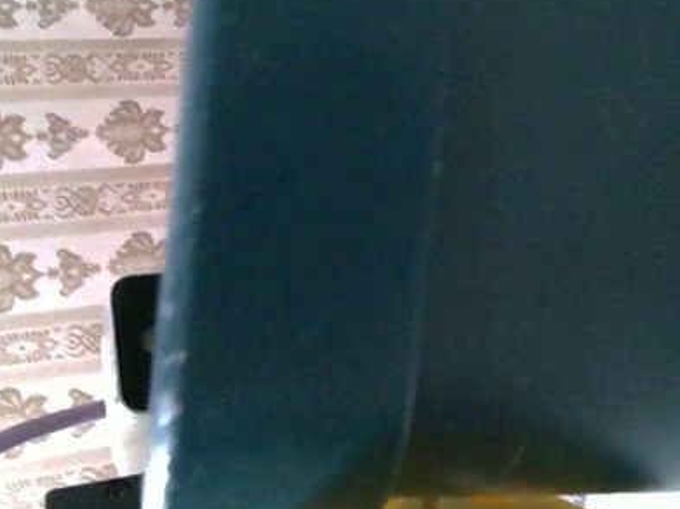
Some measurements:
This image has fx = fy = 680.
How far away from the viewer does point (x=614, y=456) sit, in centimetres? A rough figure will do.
Point (x=614, y=456) sits about 6 cm away.
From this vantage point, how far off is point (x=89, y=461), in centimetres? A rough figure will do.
I'd say 71 cm.
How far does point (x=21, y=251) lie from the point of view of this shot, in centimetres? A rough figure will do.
72 cm, roughly.
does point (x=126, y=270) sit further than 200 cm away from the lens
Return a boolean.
False
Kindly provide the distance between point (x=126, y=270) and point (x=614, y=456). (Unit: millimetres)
They're about 715 mm apart.
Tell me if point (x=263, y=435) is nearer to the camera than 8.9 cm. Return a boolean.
True
